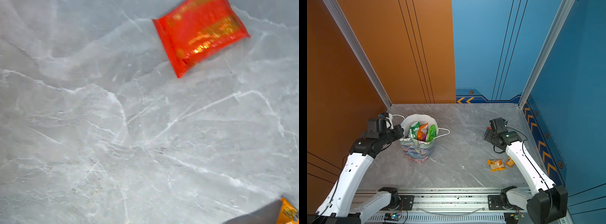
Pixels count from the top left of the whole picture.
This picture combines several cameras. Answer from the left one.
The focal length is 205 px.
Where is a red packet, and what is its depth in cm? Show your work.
Position in the image: (200, 28)
Edge pixels: (181, 3), (213, 54)
Size in pixels = √((213 − 181)² + (54 − 3)²) = 60 px
Actual size ≈ 7.4 cm
Depth = focal length × actual size ÷ size in pixels = 205 × 7.4 ÷ 60 = 25.3 cm
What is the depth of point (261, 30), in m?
0.250
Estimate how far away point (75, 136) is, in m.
0.310
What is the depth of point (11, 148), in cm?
34.2
